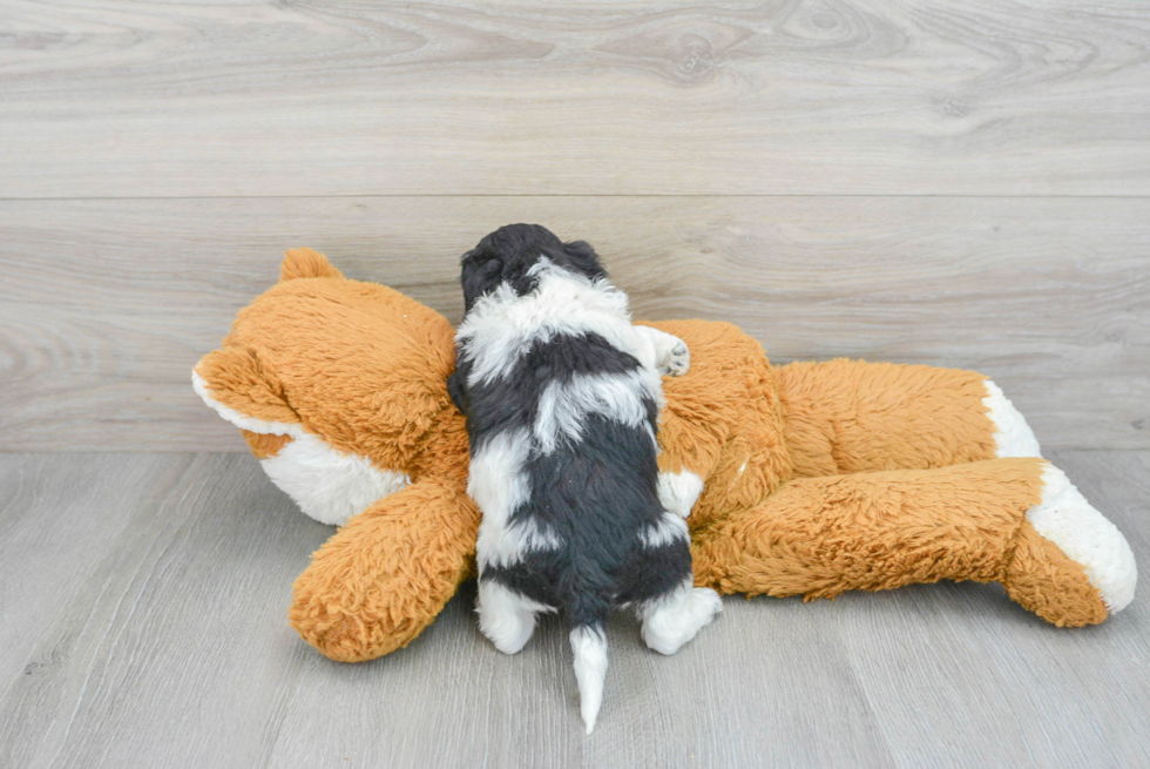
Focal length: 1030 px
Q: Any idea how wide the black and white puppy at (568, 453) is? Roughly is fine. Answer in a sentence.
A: It measures about 10 cm.
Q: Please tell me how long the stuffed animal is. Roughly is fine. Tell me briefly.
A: Estimated 55 cm.
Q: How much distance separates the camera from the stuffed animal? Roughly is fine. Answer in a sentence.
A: I'd estimate 61 cm.
